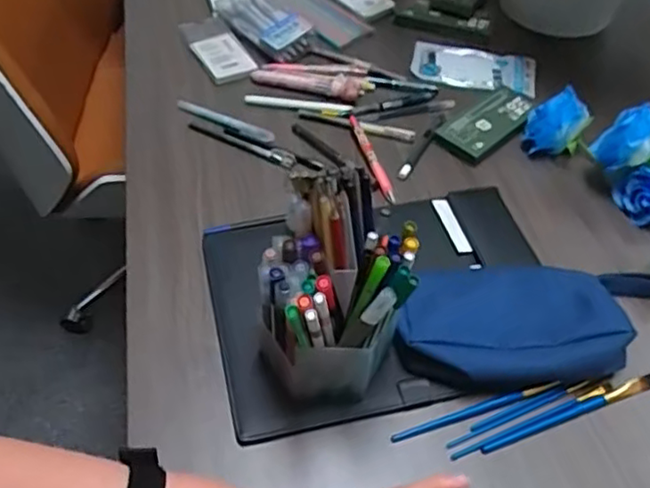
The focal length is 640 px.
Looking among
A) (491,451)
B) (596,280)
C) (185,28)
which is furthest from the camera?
(185,28)

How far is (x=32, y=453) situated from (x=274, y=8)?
0.77 meters

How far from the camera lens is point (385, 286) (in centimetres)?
44.1

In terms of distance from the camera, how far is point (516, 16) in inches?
38.71

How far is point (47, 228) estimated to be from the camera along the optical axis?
144.3 centimetres

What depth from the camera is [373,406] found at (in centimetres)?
54.5

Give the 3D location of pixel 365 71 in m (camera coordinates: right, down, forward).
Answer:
(0.055, -0.232, 0.858)

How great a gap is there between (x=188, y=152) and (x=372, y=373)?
0.39 meters

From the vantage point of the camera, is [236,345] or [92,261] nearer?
[236,345]

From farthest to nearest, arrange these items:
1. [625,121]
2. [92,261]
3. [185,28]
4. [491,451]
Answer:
[92,261]
[185,28]
[625,121]
[491,451]

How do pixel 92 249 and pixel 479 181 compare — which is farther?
pixel 92 249

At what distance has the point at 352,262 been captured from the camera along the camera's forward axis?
1.619 feet

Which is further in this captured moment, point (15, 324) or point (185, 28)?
point (15, 324)

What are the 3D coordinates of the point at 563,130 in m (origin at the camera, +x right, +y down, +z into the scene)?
(0.280, -0.133, 0.749)

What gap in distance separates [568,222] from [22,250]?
119.4 centimetres

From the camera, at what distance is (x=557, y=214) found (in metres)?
0.78

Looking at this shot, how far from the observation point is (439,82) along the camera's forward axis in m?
0.87

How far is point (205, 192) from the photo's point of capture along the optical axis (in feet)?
2.56

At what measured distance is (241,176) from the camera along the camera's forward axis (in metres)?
0.74

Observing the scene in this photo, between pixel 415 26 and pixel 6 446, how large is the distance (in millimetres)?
806

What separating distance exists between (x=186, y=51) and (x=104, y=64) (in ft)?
1.72

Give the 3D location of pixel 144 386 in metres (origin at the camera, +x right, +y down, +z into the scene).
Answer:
(-0.156, 0.124, 0.551)

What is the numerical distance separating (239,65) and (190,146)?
0.14 metres
